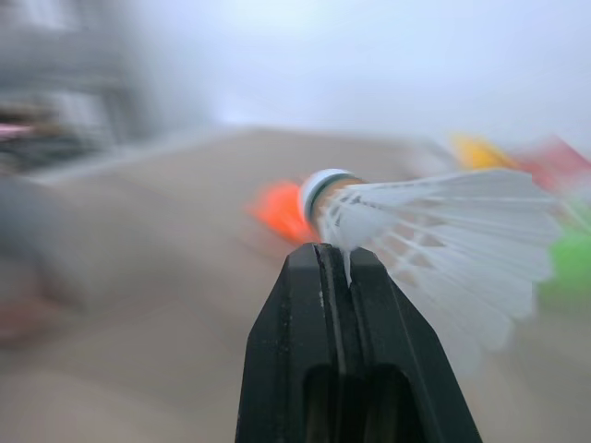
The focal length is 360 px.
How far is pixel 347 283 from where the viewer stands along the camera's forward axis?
7.4 cm

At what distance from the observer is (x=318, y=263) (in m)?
0.079

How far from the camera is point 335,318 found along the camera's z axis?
0.065 meters

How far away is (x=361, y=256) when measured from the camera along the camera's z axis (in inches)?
3.15

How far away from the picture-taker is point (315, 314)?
0.065 meters

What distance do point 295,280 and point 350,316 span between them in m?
0.013

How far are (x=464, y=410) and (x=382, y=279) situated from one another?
2.6cm

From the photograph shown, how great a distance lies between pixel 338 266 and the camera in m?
0.079

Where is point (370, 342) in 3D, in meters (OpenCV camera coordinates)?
(0.012, 0.020, 0.060)

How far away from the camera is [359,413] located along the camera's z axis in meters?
0.061

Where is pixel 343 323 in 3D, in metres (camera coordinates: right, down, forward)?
(0.008, 0.018, 0.065)

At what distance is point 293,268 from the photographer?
77 millimetres

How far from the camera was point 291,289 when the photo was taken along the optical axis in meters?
0.071

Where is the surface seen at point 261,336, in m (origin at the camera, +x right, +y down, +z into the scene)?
(-0.006, 0.020, 0.064)
